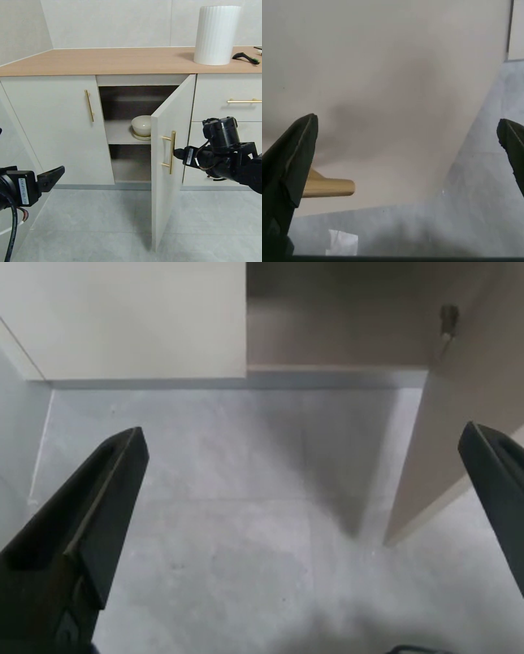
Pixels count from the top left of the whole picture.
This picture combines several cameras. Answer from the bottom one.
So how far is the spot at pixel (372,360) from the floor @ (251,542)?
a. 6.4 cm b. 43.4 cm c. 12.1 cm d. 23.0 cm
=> b
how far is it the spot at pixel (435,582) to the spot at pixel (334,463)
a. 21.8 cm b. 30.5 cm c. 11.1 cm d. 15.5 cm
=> b
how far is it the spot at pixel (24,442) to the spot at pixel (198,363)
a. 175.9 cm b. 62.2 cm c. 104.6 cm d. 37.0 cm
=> d
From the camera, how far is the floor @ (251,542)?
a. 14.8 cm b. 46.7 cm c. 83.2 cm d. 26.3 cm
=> c
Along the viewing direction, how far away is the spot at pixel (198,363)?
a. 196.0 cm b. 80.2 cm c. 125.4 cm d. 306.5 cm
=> b
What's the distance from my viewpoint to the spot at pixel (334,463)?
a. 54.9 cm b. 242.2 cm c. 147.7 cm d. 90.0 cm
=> d
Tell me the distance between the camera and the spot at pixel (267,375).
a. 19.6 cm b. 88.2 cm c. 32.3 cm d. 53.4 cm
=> b
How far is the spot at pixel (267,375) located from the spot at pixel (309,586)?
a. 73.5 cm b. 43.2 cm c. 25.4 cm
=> b
